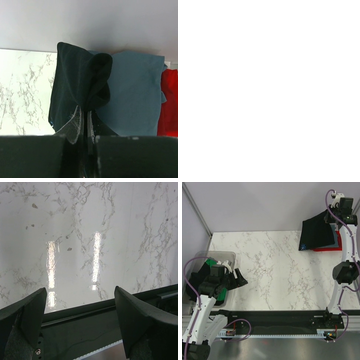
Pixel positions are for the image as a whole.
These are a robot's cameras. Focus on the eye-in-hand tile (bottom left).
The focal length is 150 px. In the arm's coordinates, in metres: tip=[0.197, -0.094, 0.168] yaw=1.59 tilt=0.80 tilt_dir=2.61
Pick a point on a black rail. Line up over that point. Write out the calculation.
Black rail: at (109, 322)
Where the gripper would land: (41, 265)
Offset right in the image ≈ 0.182 m
Offset up in the image ≈ -0.186 m
Image right, in the arm's axes = (cos(yaw), sin(yaw)) = (cos(1.59), sin(1.59)) = (-0.019, 1.000)
Image up, in the arm's axes = (-sin(yaw), cos(yaw)) = (-1.000, -0.019)
Move = offset right × image right + offset up × image up = 0.182 × (-0.019, 1.000) + (-0.186) × (-1.000, -0.019) = (0.183, 0.186) m
Goal = tip + move = (0.197, -0.094) + (0.183, 0.186) = (0.380, 0.092) m
Length of the move = √(0.183² + 0.186²) = 0.261 m
Lined up before moving (within 0.02 m)? 0.261 ≥ 0.02, so no
